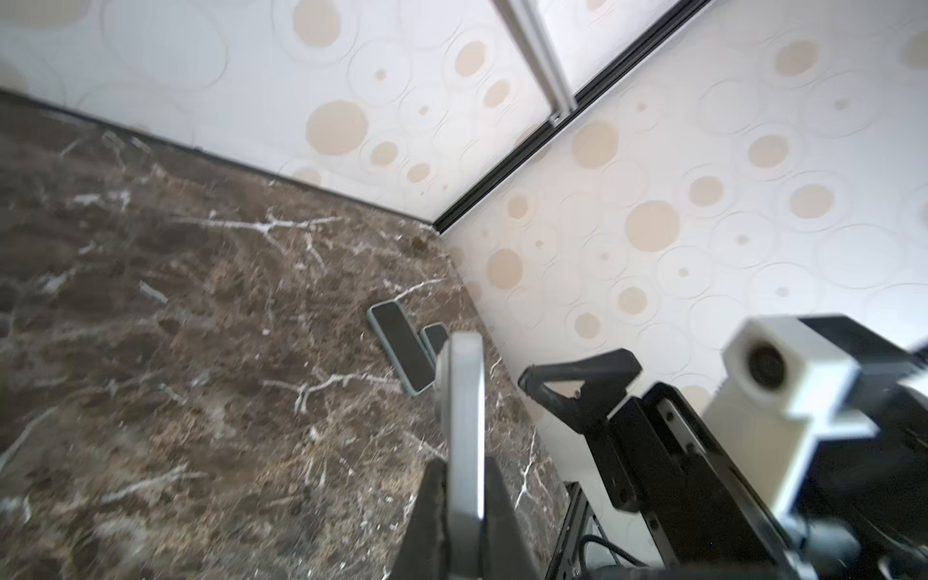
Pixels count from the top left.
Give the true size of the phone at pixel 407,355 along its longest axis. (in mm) I'd guess 150mm.
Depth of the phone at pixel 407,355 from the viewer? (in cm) Somewhere near 53.1cm.
